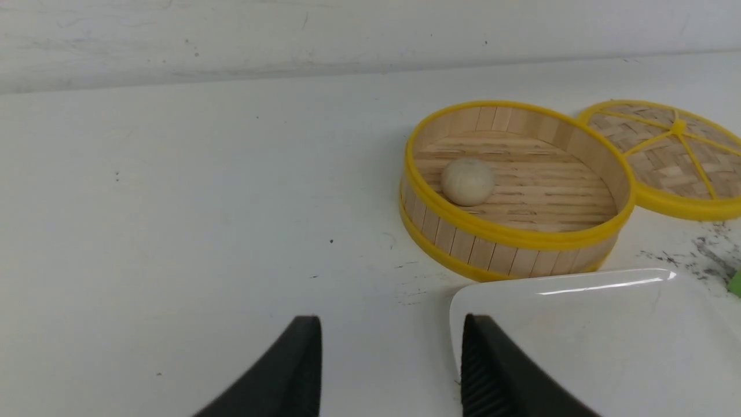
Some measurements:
**With the camera held level facing south, which way from centre lies the basket at (484,249), east or west?
A) east B) west**
B) west

**If each were laid down on its own shelf, which would need the shorter shelf, the basket at (484,249) or the off-white bun?
A) the off-white bun B) the basket**
A) the off-white bun

**If a lidar swept both from the same distance, which of the off-white bun or the basket at (484,249) would it hit with more beams?
A) the off-white bun B) the basket**
B) the basket

**Starting at the off-white bun in the picture, which direction, right or left, leads horizontally to the lid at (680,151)?
A) right B) left**
A) right

**If the image were flipped so that left becomes right, which side of the lid would the off-white bun be on, left or right?
A) left B) right**
B) right

